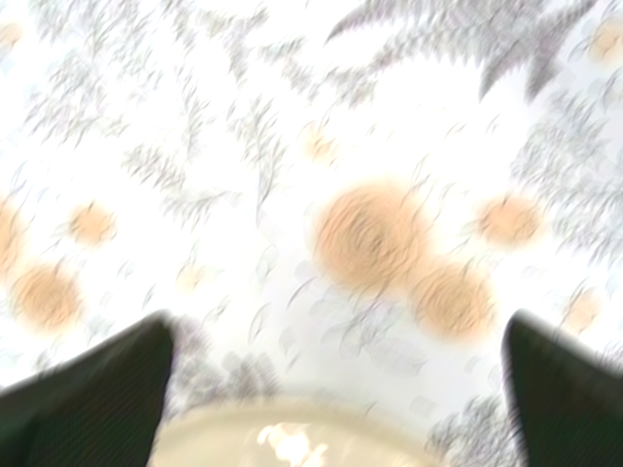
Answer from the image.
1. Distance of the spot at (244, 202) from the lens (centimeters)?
27 cm.
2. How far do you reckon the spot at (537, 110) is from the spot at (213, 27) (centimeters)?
14 cm.
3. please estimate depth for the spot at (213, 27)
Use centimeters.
27 cm.
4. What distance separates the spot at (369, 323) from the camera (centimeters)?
26 cm.
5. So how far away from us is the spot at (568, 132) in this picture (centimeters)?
25 cm.
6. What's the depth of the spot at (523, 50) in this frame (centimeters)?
25 cm.
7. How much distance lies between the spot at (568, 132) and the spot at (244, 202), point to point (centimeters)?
13 cm.
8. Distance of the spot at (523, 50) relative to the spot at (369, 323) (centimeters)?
13 cm.
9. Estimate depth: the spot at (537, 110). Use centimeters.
25 cm.
